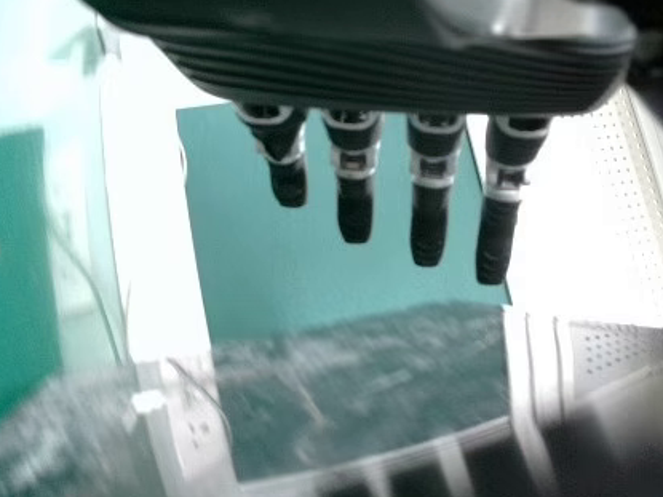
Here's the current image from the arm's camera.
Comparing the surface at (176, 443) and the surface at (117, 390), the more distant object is the surface at (117, 390).
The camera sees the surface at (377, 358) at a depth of twenty-four centimetres.
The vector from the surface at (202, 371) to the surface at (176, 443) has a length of ten centimetres.
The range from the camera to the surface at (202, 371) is twenty-seven centimetres.
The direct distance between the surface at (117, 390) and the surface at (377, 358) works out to eleven centimetres.
